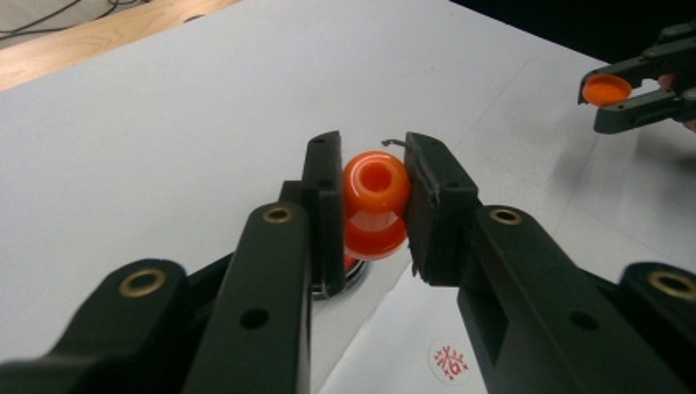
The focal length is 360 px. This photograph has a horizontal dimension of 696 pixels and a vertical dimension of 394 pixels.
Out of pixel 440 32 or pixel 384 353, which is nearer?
pixel 384 353

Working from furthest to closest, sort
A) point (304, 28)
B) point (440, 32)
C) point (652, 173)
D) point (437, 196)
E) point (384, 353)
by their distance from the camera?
point (440, 32)
point (304, 28)
point (652, 173)
point (384, 353)
point (437, 196)

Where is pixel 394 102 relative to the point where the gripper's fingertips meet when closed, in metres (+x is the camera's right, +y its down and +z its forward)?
(0.037, -0.079, 0.208)

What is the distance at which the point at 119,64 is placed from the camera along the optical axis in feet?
1.00

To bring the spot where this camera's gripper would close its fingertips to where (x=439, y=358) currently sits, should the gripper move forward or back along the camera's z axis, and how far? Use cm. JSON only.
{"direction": "forward", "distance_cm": 7.8}

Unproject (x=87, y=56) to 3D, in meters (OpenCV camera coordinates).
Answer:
(-0.248, -0.134, 0.337)

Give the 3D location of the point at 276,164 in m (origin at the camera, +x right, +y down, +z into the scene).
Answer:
(-0.051, -0.023, 0.255)

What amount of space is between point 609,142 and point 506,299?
0.34 m

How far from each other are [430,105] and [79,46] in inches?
13.56

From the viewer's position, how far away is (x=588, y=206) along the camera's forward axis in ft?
0.87

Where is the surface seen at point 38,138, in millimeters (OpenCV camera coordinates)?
(-214, -41, 245)

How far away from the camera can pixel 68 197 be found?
21.9 centimetres

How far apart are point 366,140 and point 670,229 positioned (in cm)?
23.5

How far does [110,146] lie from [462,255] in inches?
10.13

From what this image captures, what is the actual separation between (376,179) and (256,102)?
21.9cm

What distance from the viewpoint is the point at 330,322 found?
19.0 cm

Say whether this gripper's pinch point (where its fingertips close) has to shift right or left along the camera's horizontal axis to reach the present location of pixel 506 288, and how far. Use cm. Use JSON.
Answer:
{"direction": "right", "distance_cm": 2.3}

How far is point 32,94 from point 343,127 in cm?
24.0

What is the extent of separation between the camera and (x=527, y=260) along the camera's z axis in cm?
6.4

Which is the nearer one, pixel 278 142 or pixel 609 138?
pixel 278 142

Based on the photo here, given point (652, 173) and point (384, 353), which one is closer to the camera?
point (384, 353)

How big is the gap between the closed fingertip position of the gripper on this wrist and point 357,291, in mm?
112

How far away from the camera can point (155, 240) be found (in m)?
0.21

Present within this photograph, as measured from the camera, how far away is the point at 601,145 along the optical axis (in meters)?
0.31

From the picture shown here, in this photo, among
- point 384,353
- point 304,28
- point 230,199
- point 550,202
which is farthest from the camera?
point 304,28

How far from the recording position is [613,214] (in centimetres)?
26.4

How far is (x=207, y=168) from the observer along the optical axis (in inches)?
9.68
